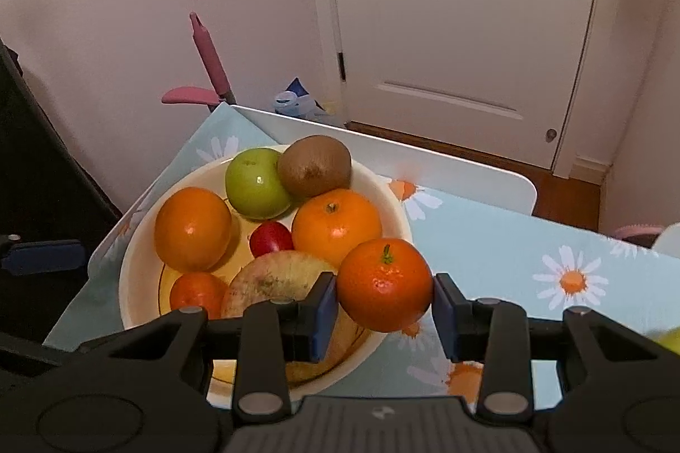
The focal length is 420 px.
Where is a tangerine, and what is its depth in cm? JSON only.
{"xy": [194, 224], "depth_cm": 25.1}
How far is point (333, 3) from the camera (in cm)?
123.2
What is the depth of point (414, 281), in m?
0.13
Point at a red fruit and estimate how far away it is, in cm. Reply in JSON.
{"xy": [271, 237], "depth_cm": 26.6}
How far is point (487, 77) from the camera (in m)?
1.21
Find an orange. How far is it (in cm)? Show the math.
Location: (383, 285)
Opposite edges: (384, 238), (384, 331)
Apparent size = 331 − 238 = 93 px
Real size ≈ 3.1 cm
Depth = focal length × real size ÷ apparent size = 420 × 3.1 ÷ 93 = 14.0 cm
